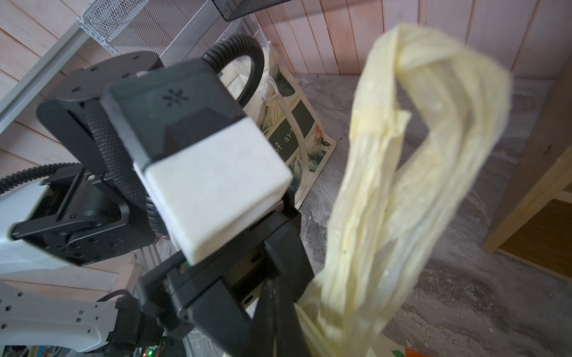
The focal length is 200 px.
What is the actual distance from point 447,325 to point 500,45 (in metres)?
0.421

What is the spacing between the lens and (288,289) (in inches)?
3.21

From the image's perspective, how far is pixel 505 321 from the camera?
22.6 cm

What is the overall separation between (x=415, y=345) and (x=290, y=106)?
14.67 inches

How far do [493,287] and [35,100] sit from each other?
0.855m

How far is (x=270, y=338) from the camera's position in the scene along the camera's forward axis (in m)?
0.061

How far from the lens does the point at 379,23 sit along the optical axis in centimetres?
42.2

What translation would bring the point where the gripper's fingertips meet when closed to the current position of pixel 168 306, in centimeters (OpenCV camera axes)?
(-4.9, 0.9, 0.3)

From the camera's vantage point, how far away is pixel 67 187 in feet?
0.546

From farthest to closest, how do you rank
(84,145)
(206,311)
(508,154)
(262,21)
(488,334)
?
(262,21) → (508,154) → (488,334) → (84,145) → (206,311)

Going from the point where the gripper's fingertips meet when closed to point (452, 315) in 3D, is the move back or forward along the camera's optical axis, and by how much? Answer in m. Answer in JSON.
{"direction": "forward", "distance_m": 0.155}

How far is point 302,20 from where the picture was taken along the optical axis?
1.756 feet

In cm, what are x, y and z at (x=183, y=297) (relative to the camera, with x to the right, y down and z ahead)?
(-4.0, 5.2, 9.0)

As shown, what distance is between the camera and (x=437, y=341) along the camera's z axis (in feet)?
0.807

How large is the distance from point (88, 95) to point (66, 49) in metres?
0.541

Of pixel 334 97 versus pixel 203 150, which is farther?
pixel 334 97

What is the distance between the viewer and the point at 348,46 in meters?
0.511

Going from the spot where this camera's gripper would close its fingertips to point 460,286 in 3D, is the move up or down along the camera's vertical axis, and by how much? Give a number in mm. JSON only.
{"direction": "down", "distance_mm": 85}

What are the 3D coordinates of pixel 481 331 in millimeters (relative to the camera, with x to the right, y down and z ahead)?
(244, 170, 232)

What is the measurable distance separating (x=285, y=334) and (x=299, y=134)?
0.977ft

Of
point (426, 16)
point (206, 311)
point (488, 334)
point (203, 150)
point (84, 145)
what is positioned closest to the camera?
point (203, 150)

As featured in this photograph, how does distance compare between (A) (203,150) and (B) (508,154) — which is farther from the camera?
(B) (508,154)

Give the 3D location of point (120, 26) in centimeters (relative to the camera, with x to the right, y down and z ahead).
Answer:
(-32.7, -30.0, 43.0)

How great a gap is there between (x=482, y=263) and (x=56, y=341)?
604 millimetres

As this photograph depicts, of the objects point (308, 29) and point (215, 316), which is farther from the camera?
point (308, 29)

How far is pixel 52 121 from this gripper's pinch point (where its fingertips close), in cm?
13.8

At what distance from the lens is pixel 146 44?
0.473 m
